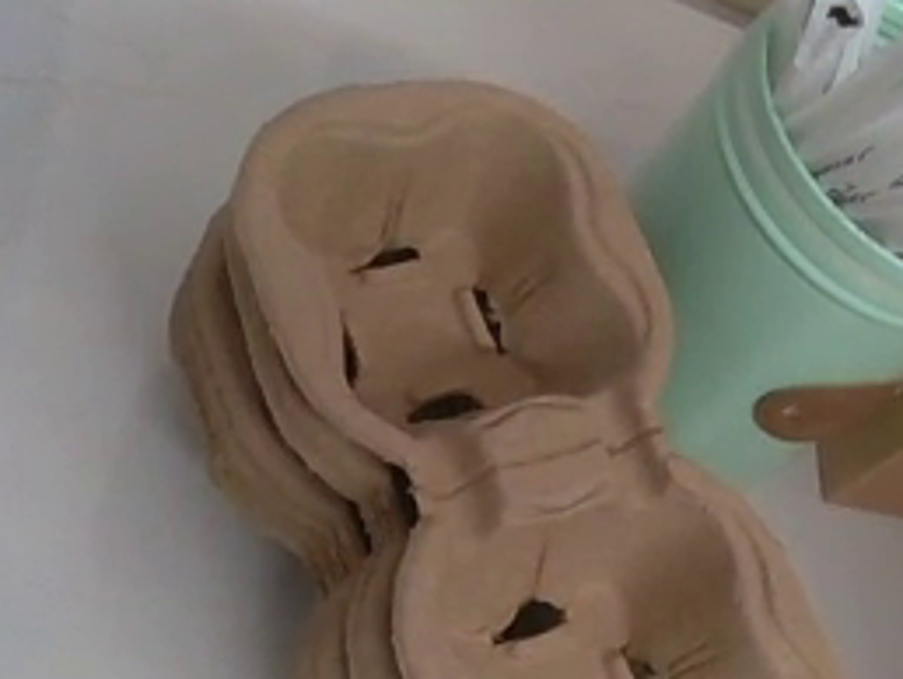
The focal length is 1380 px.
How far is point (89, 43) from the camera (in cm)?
46.5
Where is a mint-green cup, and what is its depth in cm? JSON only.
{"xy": [789, 299], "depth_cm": 36.8}
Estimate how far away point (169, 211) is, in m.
0.450
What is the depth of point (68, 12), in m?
0.468
